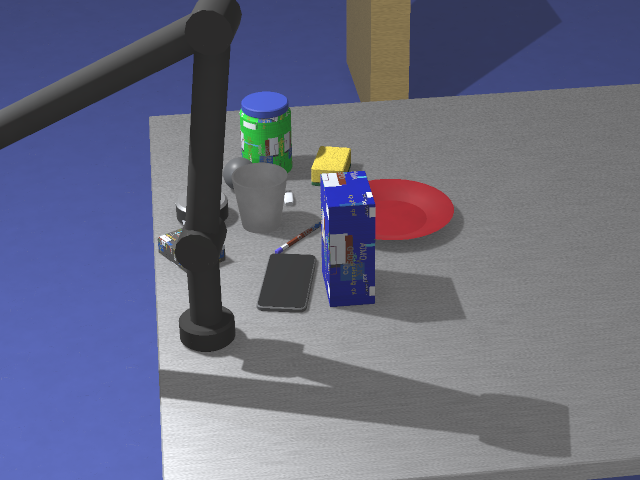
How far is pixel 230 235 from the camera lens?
2225 mm

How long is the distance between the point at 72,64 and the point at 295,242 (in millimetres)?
2595

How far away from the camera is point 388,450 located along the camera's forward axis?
1.757m

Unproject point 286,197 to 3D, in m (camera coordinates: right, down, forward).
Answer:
(-0.056, -0.071, 2.312)

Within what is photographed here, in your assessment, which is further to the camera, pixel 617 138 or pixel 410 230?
pixel 617 138

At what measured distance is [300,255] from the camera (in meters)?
2.153

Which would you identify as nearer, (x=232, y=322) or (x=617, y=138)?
(x=232, y=322)

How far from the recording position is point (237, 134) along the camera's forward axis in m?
2.538

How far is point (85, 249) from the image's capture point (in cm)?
357.2

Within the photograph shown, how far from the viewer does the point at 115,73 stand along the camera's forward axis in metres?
1.750

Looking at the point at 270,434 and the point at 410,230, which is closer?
the point at 270,434

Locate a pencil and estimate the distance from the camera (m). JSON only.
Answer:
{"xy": [298, 238], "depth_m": 2.201}

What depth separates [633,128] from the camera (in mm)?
2534

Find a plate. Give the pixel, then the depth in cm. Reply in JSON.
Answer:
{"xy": [408, 209], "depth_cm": 228.1}

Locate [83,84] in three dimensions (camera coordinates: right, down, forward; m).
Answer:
(-0.301, -0.198, 1.763)

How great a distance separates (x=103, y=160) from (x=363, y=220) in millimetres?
2152

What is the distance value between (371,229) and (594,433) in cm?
43.3

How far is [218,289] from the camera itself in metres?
1.925

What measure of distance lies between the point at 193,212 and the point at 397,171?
637 millimetres
